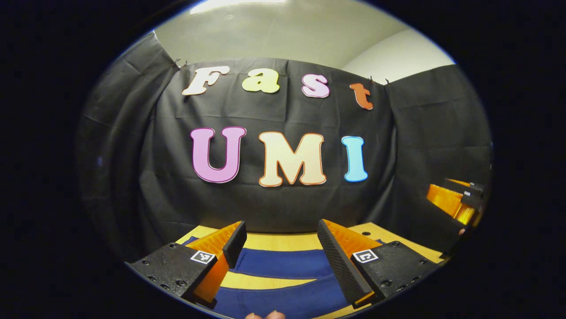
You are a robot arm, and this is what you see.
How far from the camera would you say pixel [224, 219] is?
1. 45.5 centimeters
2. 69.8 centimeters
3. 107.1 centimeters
2
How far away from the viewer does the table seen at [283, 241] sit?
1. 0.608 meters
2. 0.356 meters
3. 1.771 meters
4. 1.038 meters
1
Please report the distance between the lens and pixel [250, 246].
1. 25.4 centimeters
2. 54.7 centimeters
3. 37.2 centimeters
2
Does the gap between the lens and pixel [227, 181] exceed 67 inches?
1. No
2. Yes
1
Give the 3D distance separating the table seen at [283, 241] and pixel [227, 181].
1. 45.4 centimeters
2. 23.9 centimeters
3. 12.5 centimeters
1
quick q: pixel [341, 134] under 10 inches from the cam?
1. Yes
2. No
2
